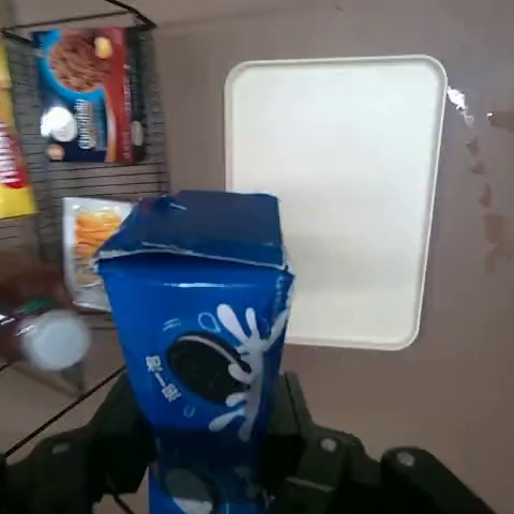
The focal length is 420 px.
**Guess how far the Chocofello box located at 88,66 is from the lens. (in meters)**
0.493

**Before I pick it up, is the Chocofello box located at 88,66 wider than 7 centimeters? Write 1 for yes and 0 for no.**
1

